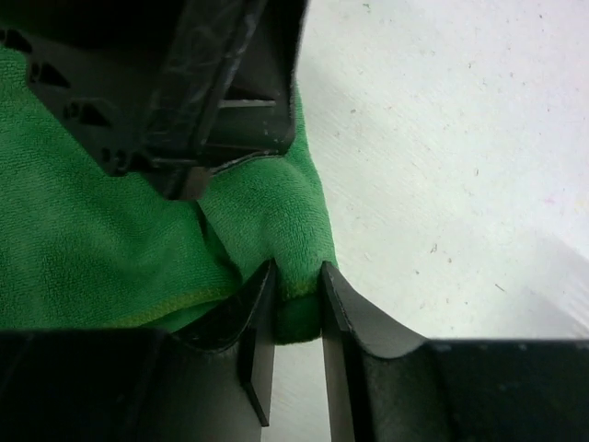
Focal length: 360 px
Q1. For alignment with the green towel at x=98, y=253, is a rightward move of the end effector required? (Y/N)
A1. N.

